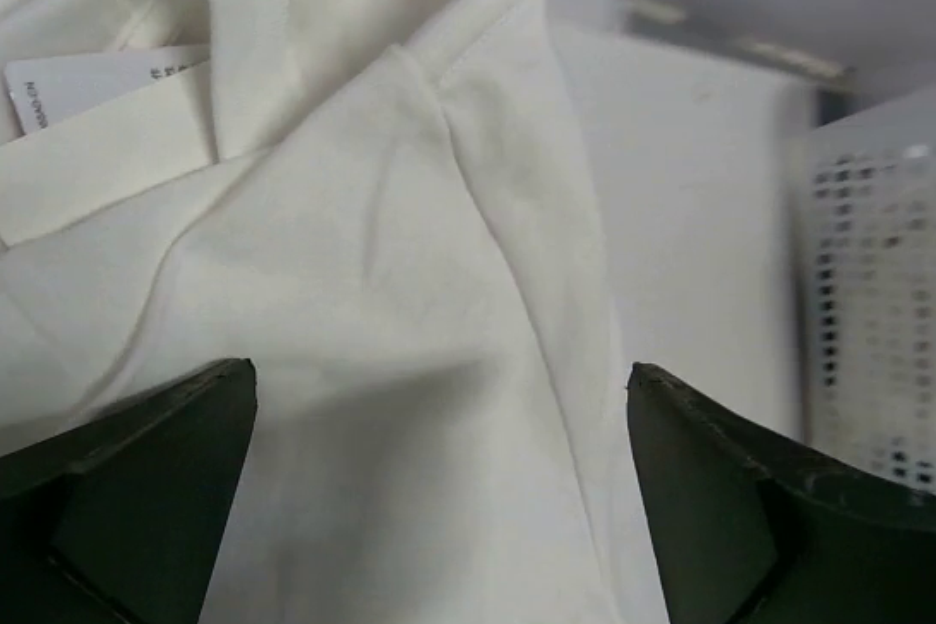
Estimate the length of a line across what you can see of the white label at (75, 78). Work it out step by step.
Actual size: about 3.4 cm
Opposite edges: (11, 100), (173, 46)
Size in pixels = sqrt((173 - 11)^2 + (100 - 46)^2) = 171 px
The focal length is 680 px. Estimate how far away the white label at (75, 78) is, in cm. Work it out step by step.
Distance = focal length * actual size / size in pixels = 680 * 3.4 / 171 = 13.5 cm
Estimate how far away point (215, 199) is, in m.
0.147
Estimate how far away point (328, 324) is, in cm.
16.4
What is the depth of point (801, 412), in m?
0.464
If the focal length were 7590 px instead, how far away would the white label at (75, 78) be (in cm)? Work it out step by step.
Distance = focal length * actual size / size in pixels = 7590 * 3.4 / 171 = 150.9 cm
